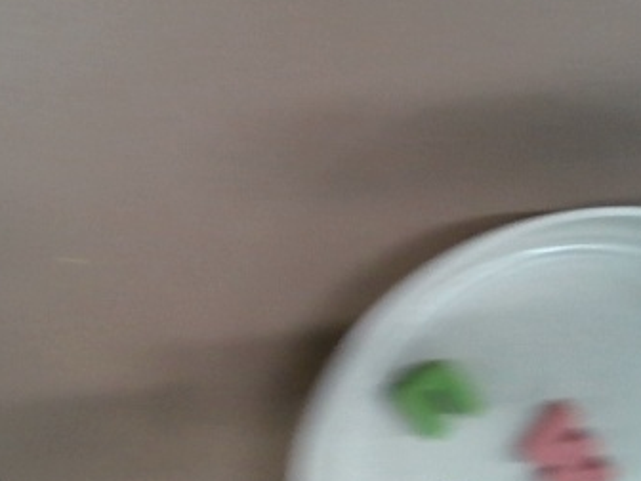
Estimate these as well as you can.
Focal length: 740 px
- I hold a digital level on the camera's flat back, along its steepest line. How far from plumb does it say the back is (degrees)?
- 76 deg
